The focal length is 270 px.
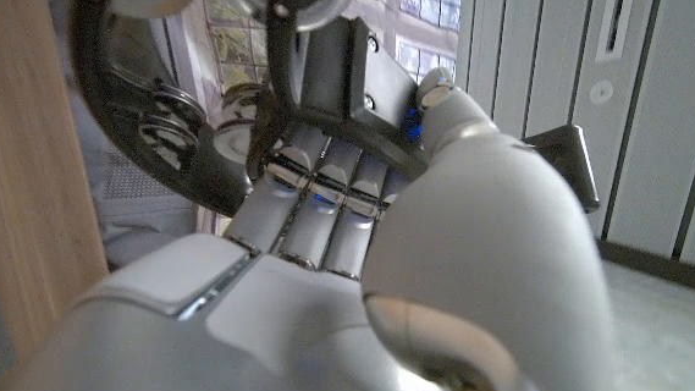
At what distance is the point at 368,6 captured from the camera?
1.947ft

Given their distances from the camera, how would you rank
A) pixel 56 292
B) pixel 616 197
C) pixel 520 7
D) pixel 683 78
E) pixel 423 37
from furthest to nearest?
pixel 520 7 → pixel 616 197 → pixel 683 78 → pixel 423 37 → pixel 56 292

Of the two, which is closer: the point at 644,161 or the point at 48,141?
the point at 48,141

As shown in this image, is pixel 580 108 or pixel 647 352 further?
pixel 580 108

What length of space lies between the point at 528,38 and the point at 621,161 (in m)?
0.671

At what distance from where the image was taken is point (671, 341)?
594 millimetres

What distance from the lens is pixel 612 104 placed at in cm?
97.7

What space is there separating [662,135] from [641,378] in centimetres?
79.2

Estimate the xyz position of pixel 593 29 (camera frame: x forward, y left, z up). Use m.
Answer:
(1.031, -0.955, 0.592)

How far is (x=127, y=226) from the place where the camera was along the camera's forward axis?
530mm

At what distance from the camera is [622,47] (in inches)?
37.35

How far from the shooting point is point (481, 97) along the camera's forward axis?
59.59 inches

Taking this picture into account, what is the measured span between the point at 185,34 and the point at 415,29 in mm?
492

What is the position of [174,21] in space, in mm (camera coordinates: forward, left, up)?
(477, 285, 265)

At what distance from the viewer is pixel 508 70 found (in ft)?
4.503

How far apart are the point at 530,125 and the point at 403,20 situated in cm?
98.2

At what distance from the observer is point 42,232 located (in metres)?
0.366

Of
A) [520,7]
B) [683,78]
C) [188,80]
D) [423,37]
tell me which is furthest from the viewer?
[520,7]

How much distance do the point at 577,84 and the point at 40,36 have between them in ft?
5.067

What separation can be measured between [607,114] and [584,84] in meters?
0.145

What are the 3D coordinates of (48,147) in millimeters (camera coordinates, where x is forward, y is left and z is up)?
(400, 412, 60)

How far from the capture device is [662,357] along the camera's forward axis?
551 mm

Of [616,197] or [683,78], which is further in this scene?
[616,197]
